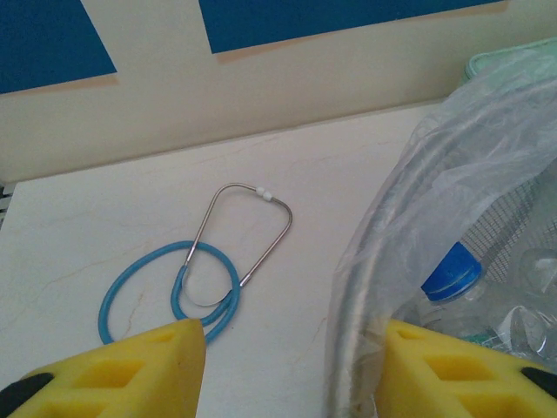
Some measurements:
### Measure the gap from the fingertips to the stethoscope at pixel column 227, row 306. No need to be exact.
Right now, the stethoscope at pixel column 227, row 306 is 30 centimeters from the gripper tips.

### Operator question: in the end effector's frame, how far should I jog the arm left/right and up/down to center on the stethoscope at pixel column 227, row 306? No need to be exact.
In the gripper frame, pointing the fingers straight at the stethoscope at pixel column 227, row 306 calls for a shift of 6 centimeters left and 19 centimeters down.

